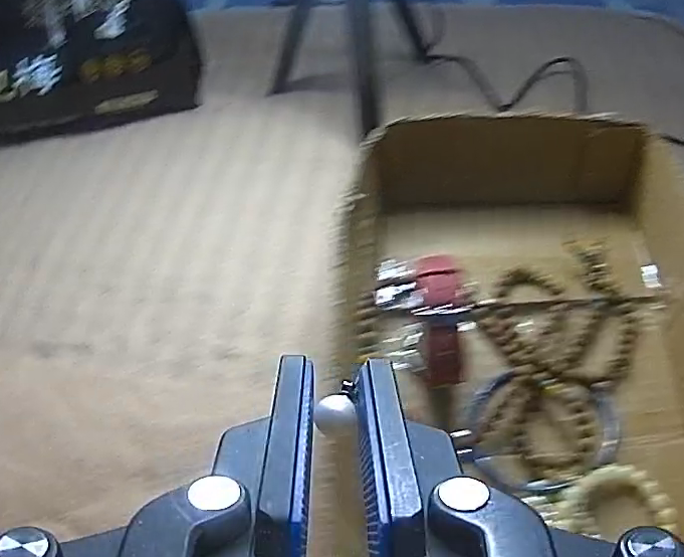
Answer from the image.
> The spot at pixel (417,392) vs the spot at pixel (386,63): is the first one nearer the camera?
Yes
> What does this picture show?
A two-jawed gripper holds a small white round object beside a box containing beaded jewellery, a ring-shaped item and a red strap-like item, with a black bag or box and dark stand legs in the background.
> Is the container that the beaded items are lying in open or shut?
Open at the top
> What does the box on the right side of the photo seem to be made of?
Brown cardboard
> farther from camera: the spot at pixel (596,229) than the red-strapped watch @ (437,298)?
Yes
